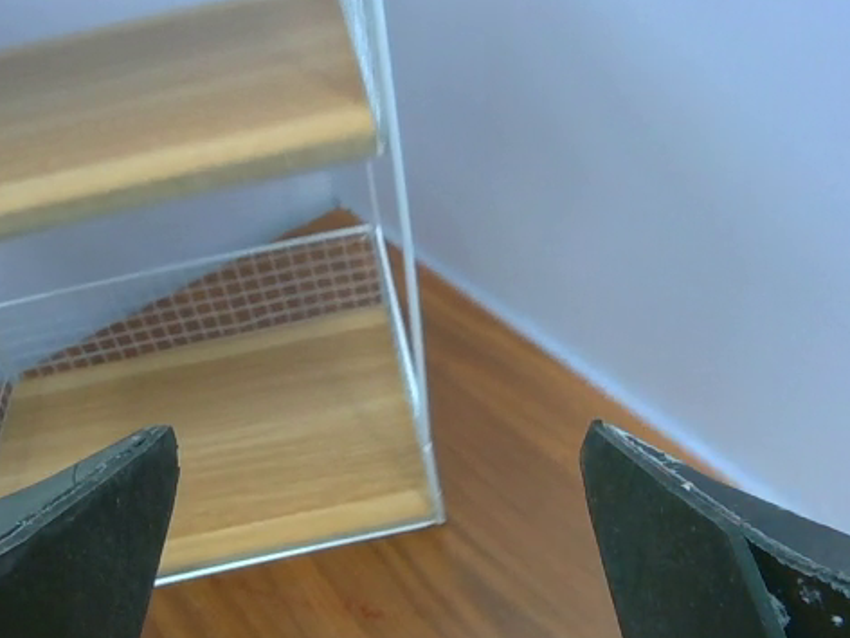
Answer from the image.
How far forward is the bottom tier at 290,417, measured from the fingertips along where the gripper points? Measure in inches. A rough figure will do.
8

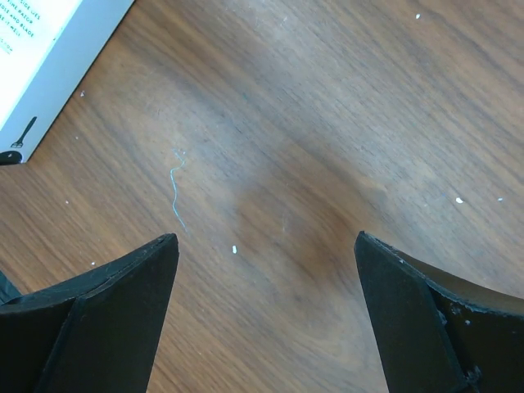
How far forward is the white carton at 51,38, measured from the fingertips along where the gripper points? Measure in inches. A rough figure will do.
4

